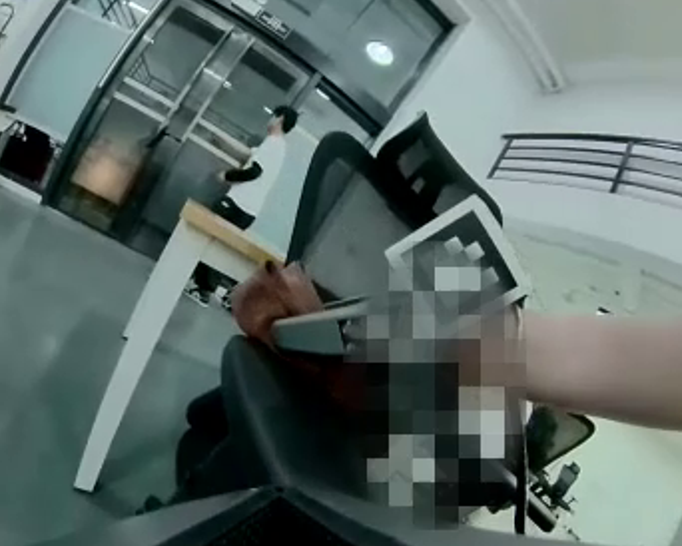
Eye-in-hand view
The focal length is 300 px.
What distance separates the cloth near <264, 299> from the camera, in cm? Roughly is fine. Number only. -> 26
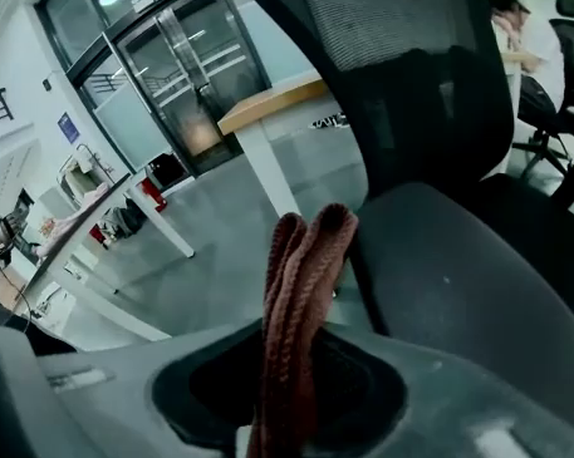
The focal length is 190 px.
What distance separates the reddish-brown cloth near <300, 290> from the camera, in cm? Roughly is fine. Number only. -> 9
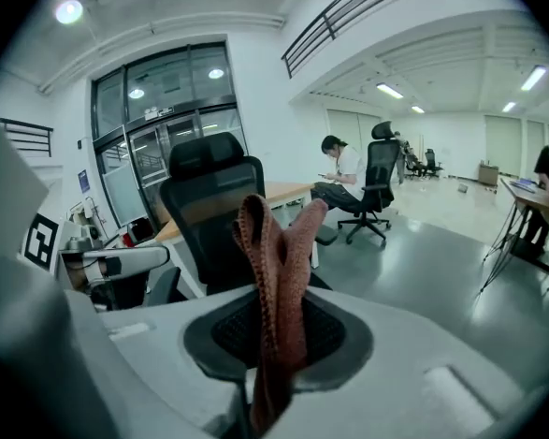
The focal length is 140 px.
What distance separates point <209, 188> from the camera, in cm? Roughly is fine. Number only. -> 62
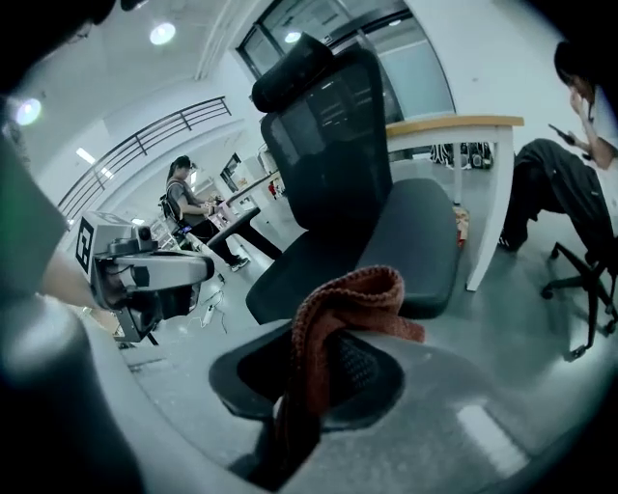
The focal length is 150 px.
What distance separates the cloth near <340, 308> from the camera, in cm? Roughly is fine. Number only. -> 9
